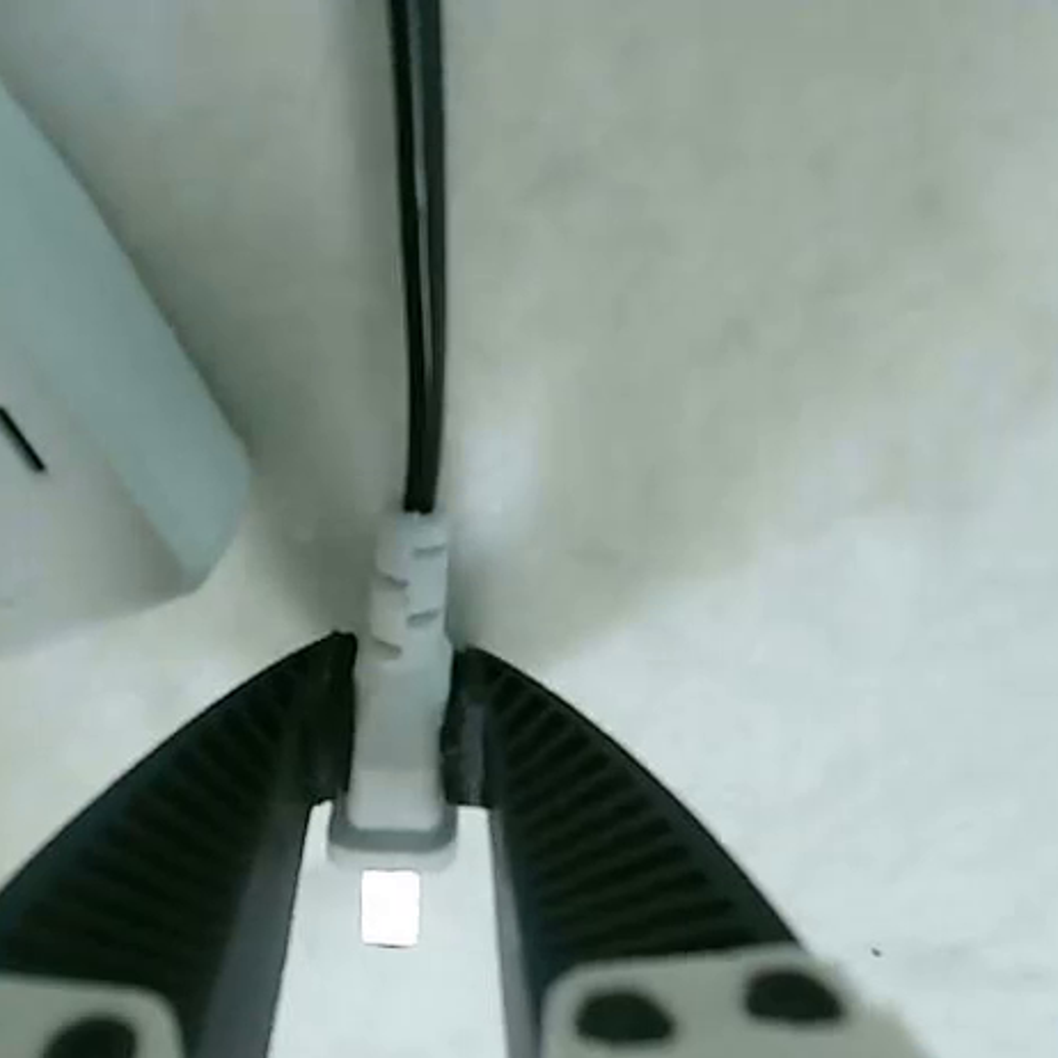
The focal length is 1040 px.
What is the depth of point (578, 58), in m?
0.091
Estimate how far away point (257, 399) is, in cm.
11.1
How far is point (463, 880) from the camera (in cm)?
14.6
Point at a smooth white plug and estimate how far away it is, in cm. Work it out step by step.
Pixel: (395, 823)
Endpoints: (392, 516), (392, 869)
Span in pixels = 869 - 516 = 353 px
Physical span ~ 4.2 cm
Depth = focal length * physical span / span in pixels = 1040 * 4.2 / 353 = 12.4 cm
